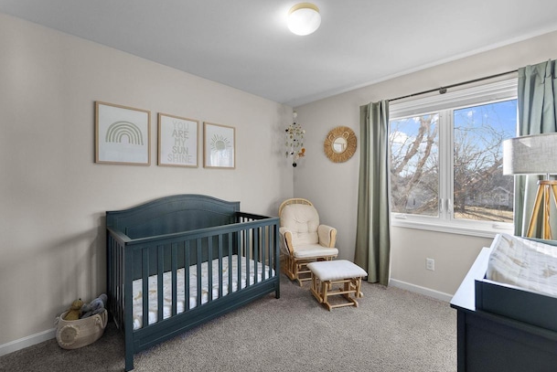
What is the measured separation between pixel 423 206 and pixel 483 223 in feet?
1.78

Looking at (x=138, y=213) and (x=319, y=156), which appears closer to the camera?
(x=138, y=213)

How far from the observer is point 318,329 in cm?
206

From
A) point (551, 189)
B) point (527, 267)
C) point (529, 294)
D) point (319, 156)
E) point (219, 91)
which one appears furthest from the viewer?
point (319, 156)

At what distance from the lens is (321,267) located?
8.21 feet

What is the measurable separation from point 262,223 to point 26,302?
74.3 inches

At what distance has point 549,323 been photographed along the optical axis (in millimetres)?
760

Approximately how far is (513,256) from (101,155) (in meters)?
2.89

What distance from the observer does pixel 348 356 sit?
176cm

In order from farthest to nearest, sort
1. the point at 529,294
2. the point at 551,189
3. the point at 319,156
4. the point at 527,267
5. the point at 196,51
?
1. the point at 319,156
2. the point at 196,51
3. the point at 551,189
4. the point at 527,267
5. the point at 529,294

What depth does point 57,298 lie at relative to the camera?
1.97m

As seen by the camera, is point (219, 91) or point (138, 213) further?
point (219, 91)

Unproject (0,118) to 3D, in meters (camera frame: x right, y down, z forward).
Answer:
(-1.94, -0.47, 1.75)

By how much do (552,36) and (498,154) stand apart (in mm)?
975

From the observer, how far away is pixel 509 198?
2.30 m

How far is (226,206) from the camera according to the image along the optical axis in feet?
9.93

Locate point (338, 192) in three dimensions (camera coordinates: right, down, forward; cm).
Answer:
(83, 9, 343)

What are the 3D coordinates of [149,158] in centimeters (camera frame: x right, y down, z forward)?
(-126, -27, 245)

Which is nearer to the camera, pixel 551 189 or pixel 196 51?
pixel 551 189

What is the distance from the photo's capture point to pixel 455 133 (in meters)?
2.59

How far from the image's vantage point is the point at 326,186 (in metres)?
3.57

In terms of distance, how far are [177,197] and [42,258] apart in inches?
43.8

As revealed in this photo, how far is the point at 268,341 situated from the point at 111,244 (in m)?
1.50
